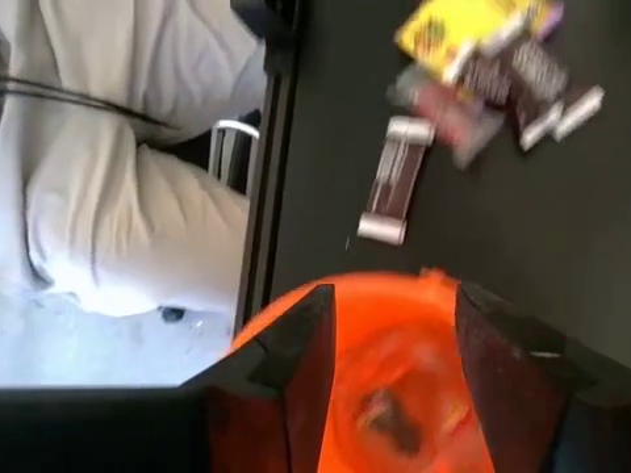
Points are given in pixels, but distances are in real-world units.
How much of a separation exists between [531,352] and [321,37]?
1.004ft

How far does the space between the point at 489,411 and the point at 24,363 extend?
182.7cm

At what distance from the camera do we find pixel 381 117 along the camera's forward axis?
0.289 metres

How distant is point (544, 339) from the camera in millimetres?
69

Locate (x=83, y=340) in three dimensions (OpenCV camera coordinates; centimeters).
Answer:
(-75.4, 34.2, 146.1)

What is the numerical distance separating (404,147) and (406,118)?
0.023 metres

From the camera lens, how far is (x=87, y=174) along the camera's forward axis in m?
0.557

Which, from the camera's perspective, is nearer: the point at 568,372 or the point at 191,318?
the point at 568,372

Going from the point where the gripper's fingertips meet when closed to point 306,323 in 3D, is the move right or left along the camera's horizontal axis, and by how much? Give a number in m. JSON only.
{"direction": "left", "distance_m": 0.022}

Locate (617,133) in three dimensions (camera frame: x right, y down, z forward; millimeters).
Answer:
(175, -60, 230)

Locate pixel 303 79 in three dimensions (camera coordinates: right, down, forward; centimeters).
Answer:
(-0.9, -11.7, 31.9)

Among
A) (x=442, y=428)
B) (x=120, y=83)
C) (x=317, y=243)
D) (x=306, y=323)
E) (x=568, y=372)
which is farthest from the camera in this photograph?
(x=120, y=83)

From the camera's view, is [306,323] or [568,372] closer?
[568,372]

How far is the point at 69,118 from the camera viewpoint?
56.1 centimetres

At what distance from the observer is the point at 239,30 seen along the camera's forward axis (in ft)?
1.956

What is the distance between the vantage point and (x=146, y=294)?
590mm

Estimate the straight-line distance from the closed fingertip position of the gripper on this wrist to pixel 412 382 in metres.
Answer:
0.155

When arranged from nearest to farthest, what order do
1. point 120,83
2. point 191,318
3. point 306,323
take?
point 306,323 → point 120,83 → point 191,318

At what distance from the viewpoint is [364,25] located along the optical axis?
307 millimetres

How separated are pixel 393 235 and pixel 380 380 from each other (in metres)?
0.087

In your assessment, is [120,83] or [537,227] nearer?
[537,227]

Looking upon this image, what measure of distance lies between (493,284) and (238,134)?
0.595 metres

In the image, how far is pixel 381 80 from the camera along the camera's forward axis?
0.294m

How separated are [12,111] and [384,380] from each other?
544mm

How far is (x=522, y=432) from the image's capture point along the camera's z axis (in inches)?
2.75

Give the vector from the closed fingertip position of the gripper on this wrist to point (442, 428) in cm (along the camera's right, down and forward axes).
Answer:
(5.0, 8.9, 12.4)

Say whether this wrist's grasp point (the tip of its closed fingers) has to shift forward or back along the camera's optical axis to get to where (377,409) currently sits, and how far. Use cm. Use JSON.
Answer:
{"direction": "forward", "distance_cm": 14.0}
